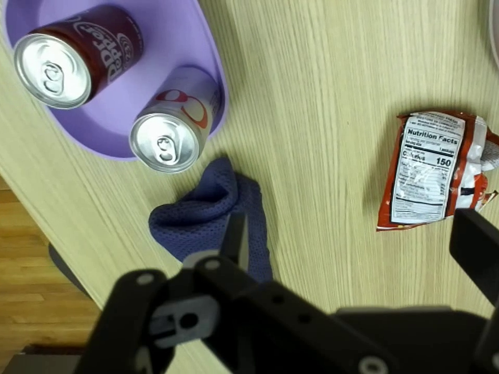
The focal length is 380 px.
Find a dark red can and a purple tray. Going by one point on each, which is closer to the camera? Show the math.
Dark red can: at (82, 54), depth ≈ 26.3 cm
Purple tray: at (176, 42), depth ≈ 35.4 cm
Depths: 26.3 < 35.4
Closer to the camera: dark red can
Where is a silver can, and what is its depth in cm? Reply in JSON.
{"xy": [173, 128], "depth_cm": 28.9}
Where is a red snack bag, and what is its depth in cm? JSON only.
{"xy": [425, 172], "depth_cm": 35.9}
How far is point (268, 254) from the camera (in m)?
0.482
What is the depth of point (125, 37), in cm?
31.5
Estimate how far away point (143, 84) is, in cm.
38.0
